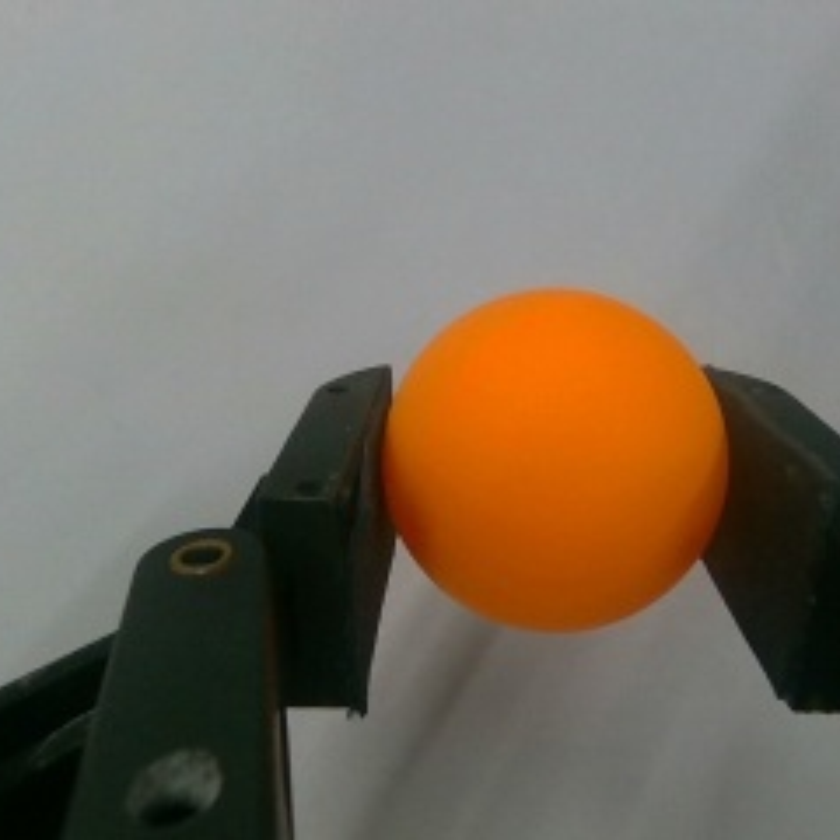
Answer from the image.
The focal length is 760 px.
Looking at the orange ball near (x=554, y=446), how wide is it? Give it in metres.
0.040 metres

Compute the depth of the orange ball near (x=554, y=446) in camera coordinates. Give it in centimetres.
8.1 centimetres

